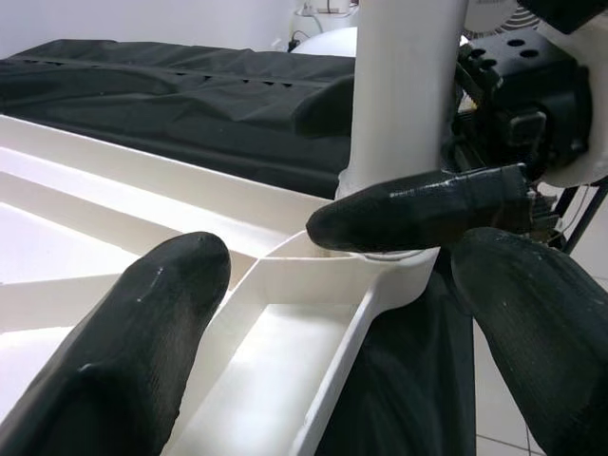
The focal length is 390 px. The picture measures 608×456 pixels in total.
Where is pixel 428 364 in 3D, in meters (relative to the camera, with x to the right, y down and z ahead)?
(0.053, 0.059, 0.172)

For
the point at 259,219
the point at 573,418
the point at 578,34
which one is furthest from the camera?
the point at 259,219

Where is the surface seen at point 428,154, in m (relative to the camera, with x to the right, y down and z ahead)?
(0.047, -0.030, 0.151)

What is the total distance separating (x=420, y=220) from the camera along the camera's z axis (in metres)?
0.120

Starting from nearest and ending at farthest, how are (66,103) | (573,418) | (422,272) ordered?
1. (573,418)
2. (422,272)
3. (66,103)

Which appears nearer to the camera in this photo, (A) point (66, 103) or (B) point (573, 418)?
(B) point (573, 418)

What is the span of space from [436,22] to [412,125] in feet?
0.114

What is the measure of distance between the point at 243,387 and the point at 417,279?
0.084 m

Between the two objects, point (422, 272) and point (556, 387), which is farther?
point (422, 272)

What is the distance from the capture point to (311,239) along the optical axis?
0.154 metres

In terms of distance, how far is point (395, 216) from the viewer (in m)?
0.122

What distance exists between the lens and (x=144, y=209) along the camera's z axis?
9.17 inches

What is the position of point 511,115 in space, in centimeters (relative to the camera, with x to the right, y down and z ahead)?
(7.0, -4.1, 13.4)

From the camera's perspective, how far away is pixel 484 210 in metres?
0.116

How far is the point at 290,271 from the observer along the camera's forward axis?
0.157 metres

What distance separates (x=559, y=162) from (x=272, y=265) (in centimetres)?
11.5

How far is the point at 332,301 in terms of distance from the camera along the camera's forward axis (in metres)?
0.165

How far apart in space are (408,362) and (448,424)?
28 mm

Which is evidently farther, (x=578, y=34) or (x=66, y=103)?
(x=66, y=103)

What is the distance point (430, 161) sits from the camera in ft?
0.503

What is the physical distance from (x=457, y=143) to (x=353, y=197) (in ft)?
0.207

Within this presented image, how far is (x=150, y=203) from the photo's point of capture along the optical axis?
9.37 inches

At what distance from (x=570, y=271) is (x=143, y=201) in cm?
23.0
